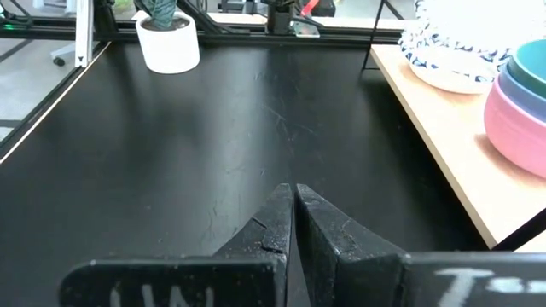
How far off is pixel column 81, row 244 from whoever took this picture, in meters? 0.266 m
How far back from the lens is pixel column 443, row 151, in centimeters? 31.4 cm
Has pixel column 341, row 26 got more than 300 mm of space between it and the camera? yes
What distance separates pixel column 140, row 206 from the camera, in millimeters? 298 mm
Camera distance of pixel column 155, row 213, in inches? 11.6 in
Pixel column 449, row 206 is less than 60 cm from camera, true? yes
